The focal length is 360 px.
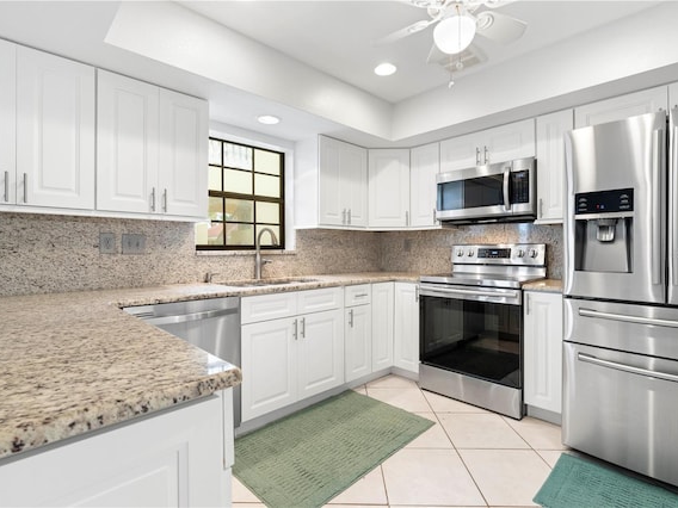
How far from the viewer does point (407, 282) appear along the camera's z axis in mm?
3182

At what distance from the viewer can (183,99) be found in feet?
7.54

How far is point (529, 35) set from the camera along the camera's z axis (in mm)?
2381

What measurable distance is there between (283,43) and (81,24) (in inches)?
46.0

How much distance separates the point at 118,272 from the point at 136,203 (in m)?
0.51

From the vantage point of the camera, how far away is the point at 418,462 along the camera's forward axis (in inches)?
80.0

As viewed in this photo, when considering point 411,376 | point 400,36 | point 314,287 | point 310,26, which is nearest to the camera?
point 400,36

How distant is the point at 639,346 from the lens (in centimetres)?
187

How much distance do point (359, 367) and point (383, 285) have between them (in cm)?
73

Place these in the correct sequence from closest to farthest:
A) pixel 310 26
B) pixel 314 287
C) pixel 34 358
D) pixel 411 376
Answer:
pixel 34 358
pixel 310 26
pixel 314 287
pixel 411 376

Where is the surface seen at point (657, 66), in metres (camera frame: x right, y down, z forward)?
(1.79, -1.06, 2.09)

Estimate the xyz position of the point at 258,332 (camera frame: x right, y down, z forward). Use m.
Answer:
(-0.52, 0.51, 2.35)

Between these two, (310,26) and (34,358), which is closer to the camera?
(34,358)

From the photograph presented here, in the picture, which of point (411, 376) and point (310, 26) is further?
point (411, 376)

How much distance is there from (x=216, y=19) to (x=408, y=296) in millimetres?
2427

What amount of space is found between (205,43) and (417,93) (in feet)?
6.01

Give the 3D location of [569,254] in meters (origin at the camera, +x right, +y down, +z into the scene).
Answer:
(1.32, 0.00, 2.10)

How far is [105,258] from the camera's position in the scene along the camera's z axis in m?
2.28

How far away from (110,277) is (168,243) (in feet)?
1.42

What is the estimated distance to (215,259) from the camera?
2850 millimetres

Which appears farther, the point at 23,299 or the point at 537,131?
the point at 537,131

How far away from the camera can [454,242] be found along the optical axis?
3.55 meters

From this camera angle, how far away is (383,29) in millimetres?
2313
